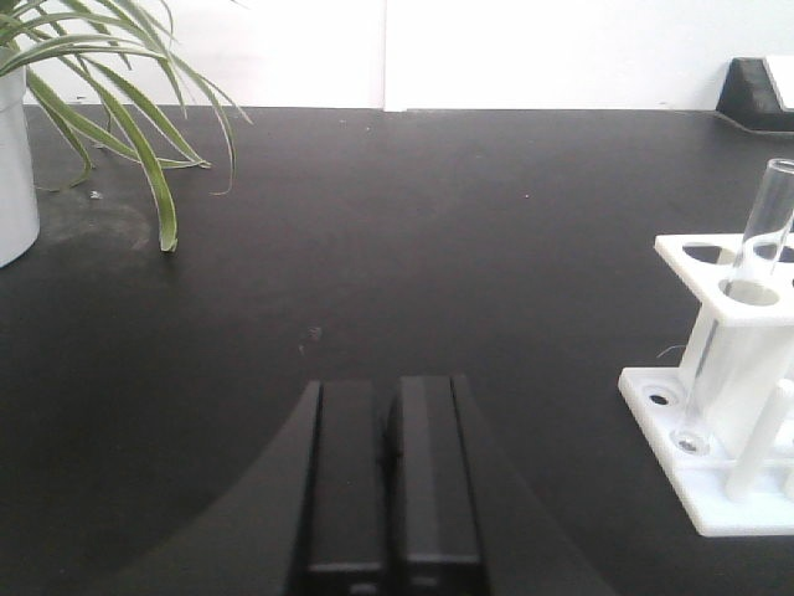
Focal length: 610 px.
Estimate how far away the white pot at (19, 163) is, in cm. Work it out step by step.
True span ≈ 13.2 cm
Edge pixels: (19, 70), (19, 255)
Apparent span = 255 - 70 = 185 px
Depth = focal length · true span / apparent span = 610 · 13.2 / 185 = 43.5 cm
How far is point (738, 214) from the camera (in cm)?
55.5
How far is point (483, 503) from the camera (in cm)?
8.0
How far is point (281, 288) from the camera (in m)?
0.43
